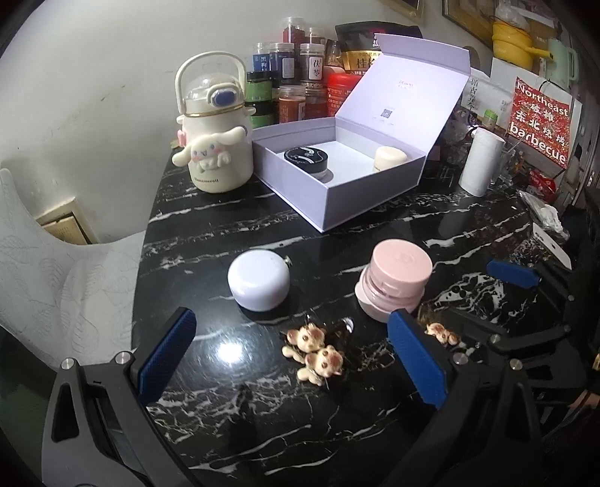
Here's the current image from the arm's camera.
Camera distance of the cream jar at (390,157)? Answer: Close to 31.2 cm.
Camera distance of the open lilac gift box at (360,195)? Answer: Close to 26.1 cm.
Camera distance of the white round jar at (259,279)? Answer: Close to 17.2 cm.
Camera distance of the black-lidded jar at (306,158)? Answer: Close to 32.3 cm.
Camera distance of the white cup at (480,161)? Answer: Close to 30.6 cm.
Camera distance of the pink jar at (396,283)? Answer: Close to 14.9 cm.
